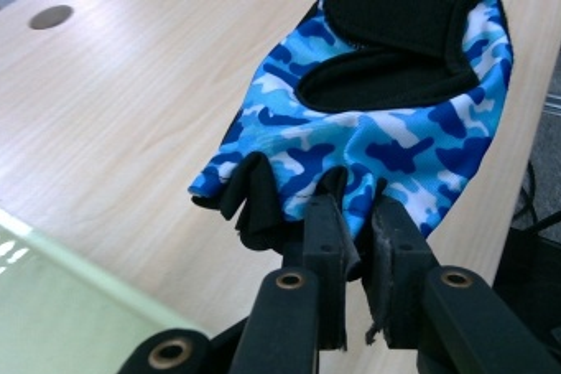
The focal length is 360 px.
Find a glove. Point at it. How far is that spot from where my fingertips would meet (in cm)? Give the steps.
Where the fingertips would meet: at (354, 218), depth ~ 11.2 cm
Glove: at (369, 112), depth ~ 9.2 cm
Ahead = object depth - fingertip depth = 9.2 - 11.2 = -2.0 cm
Right of the fingertips ~ 0.2 cm
Down from the fingertips ~ -2.8 cm
Total distance = sqrt(ahead**2 + right**2 + down**2) = sqrt((-2.0)**2 + 0.2**2 + (-2.8)**2) = 3.4 cm
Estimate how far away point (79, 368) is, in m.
0.19
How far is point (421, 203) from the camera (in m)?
0.10
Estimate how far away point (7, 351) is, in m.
0.20
